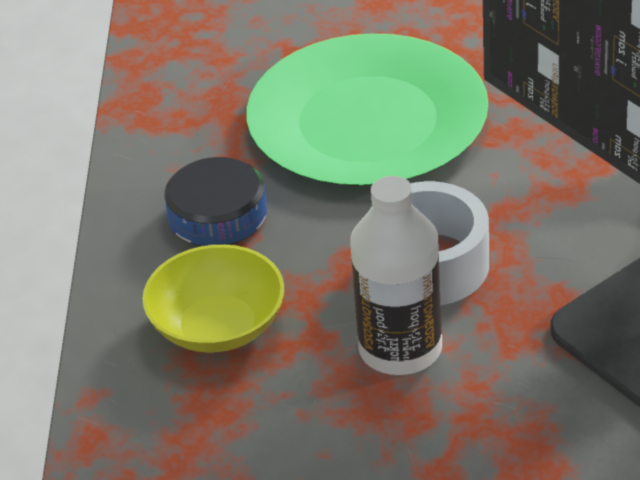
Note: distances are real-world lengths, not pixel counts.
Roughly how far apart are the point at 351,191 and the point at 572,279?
0.218 meters

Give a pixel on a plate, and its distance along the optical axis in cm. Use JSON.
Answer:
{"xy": [367, 108], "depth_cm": 183.3}

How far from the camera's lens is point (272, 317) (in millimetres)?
1598

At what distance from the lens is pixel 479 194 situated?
5.711 feet

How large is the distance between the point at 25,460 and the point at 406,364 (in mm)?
1073

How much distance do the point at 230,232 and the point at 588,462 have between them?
37.6 cm

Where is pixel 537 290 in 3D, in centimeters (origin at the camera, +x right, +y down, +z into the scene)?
(17.6, 4.1, 164.8)

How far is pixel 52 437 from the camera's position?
5.128ft

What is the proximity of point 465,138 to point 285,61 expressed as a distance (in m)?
0.201

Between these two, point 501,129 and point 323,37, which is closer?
point 501,129

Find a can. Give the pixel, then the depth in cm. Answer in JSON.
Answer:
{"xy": [215, 201], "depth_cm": 170.3}

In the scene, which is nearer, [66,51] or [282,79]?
[282,79]

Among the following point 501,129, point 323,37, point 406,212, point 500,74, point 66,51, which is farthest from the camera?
point 66,51

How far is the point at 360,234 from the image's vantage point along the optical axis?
152.5 centimetres

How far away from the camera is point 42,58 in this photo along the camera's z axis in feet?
10.407

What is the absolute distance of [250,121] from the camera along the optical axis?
1.807 metres

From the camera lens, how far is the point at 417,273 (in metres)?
1.521

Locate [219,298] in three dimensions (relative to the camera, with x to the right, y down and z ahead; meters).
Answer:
(-0.082, 0.048, 1.660)

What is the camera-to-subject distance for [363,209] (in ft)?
5.697
